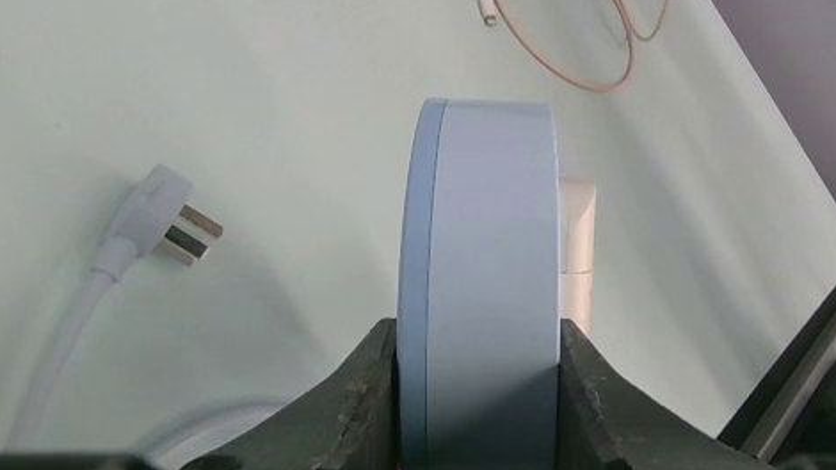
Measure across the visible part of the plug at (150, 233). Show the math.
True size ≈ 3.5 cm
Opposite edges: (119, 207), (189, 265)
Size in the image = √((189 - 119)² + (265 - 207)²) = 91 px
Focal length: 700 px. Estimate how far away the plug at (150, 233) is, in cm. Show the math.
Depth = focal length · true size / size in the image = 700 · 3.5 / 91 = 26.9 cm
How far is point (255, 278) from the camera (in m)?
0.303
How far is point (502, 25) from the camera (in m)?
0.477
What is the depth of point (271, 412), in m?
0.285
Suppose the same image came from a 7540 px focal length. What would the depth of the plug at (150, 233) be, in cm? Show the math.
Depth = focal length · true size / size in the image = 7540 · 3.5 / 91 = 290.0 cm
